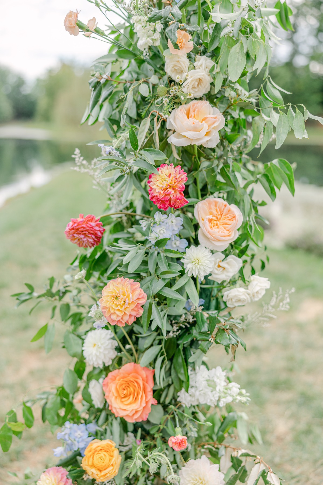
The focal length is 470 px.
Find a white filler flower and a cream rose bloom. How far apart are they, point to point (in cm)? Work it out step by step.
White filler flower: pixel (99, 347), depth ~ 82.6 cm
Cream rose bloom: pixel (195, 125), depth ~ 71.6 cm
Difference in the image plane ~ 39.8 cm
Depth difference = 82.6 - 71.6 = 11.0 cm
Distance = sqrt(difference in the image plane**2 + depth difference**2) = sqrt(39.8**2 + 11.0**2) = 41.3 cm
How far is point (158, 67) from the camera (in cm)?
80.3
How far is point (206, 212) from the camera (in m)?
0.773
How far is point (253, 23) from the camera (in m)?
0.677
